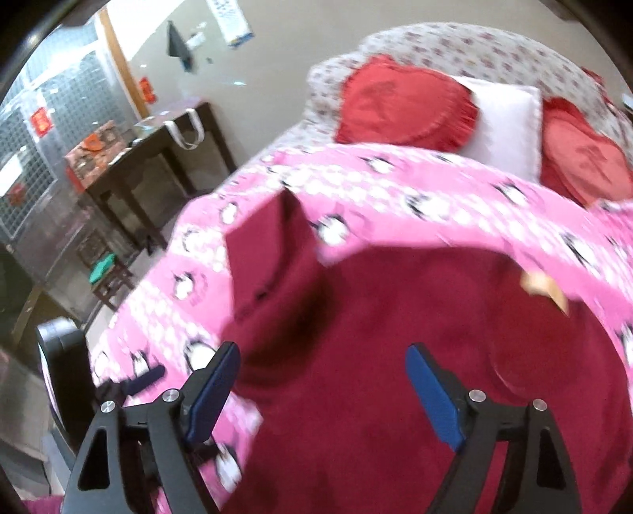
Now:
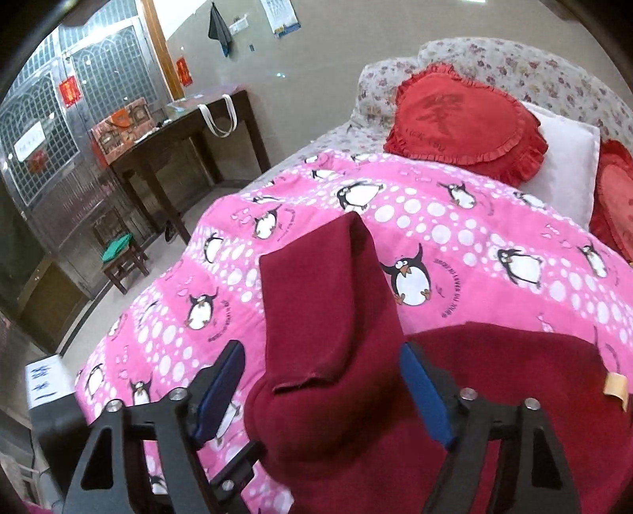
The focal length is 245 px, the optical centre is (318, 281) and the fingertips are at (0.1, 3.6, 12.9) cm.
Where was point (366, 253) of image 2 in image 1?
[296, 216]
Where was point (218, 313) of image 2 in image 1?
[198, 283]
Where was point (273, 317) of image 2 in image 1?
[235, 272]
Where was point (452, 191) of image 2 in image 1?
[370, 162]
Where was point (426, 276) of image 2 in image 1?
[345, 224]
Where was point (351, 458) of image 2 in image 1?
[298, 365]
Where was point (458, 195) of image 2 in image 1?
[376, 164]
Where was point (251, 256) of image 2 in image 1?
[220, 238]
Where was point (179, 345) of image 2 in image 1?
[169, 314]
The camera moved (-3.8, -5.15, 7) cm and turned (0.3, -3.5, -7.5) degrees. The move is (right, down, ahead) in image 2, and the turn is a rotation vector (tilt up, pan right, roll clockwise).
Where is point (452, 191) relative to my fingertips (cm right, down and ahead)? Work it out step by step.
Same point in image 1: (370, 162)
Lens distortion: too large to triangulate
Depth ≈ 23.8 cm
Right of the camera ≈ 15.5 cm
Down from the camera ≈ -10.3 cm
Offset = (right, down, depth) − fingertips = (15.5, -10.3, 23.8) − (0.1, 3.6, 12.9) = (15.4, -13.9, 10.9) cm
Between the fingers? no
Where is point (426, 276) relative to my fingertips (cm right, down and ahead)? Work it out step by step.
Same point in image 1: (345, 224)
Lens distortion: too large to triangulate
Depth ≈ 18.9 cm
Right of the camera ≈ 9.0 cm
Down from the camera ≈ -0.4 cm
Offset = (right, down, depth) − fingertips = (9.0, -0.4, 18.9) − (0.1, 3.6, 12.9) = (8.9, -4.0, 6.0) cm
Between the fingers? no
